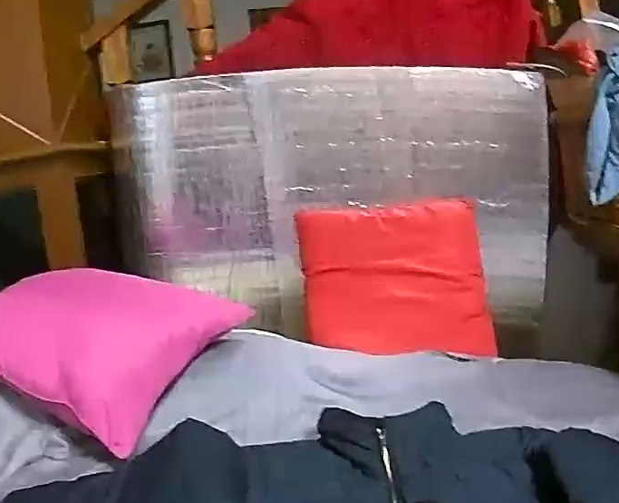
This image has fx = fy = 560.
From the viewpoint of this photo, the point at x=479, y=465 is 24.5 in away.
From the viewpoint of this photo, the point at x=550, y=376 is 37.3 in away.
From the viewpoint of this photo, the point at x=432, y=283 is 45.4 in away.
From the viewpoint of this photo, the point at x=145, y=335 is 30.0 in away.
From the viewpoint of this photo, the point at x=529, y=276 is 50.9 in away.
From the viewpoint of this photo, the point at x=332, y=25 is 47.3 in away.
